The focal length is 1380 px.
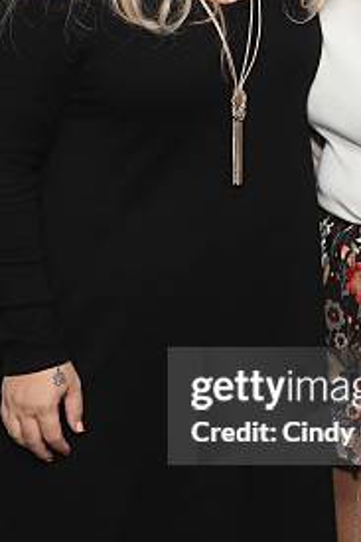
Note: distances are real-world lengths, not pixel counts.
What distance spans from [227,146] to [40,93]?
0.71ft

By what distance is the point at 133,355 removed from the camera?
1575 millimetres

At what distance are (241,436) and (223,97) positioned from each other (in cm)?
43

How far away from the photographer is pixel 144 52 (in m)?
1.47

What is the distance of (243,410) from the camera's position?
1.70 metres

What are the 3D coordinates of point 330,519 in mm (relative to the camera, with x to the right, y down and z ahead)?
(185, 306, 1706)

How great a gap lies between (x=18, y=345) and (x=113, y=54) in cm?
34

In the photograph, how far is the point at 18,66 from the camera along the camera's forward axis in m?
1.46

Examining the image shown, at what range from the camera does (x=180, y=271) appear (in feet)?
5.09

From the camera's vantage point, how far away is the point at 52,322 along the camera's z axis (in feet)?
5.05

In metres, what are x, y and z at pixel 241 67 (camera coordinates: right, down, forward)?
(0.07, -0.23, 1.52)

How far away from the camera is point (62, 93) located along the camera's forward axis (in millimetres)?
1492

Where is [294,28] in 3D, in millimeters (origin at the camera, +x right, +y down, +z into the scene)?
(133, -282, 1586)

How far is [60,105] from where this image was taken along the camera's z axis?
1.50m

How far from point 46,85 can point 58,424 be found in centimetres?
38

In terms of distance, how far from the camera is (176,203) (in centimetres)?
153

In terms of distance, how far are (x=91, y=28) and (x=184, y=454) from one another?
517mm

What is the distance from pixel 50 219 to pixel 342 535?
56 centimetres
